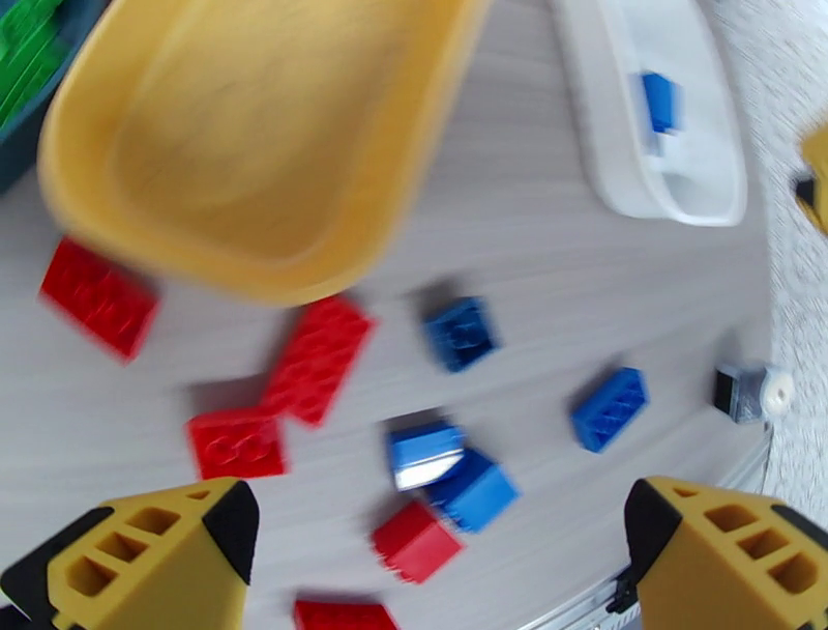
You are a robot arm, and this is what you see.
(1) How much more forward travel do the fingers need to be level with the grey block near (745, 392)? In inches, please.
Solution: Approximately 8.0 in.
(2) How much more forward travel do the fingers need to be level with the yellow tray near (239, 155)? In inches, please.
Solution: Approximately 5.9 in.
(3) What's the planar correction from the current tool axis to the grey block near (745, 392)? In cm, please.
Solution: In the end effector's frame, pointing the fingers straight at the grey block near (745, 392) calls for a shift of 32.0 cm right and 15.1 cm down.
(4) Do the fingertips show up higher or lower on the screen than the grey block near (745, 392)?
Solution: In the photo, the fingertips appear lower than the grey block near (745, 392).
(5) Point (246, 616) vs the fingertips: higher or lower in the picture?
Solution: Point (246, 616) is lower in the picture.
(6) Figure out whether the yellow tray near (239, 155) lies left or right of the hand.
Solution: I'm going with left.
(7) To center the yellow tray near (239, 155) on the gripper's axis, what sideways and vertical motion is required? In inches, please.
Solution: Move the gripper 3.8 in left and 2.4 in up.
